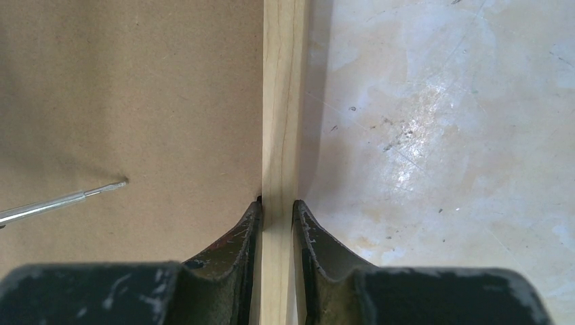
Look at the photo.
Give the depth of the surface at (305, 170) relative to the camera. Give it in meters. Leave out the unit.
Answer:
0.145
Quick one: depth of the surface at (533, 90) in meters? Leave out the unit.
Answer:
0.113
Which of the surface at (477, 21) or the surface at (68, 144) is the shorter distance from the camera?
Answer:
surface at (477, 21)
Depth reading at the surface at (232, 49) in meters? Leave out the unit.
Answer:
0.123
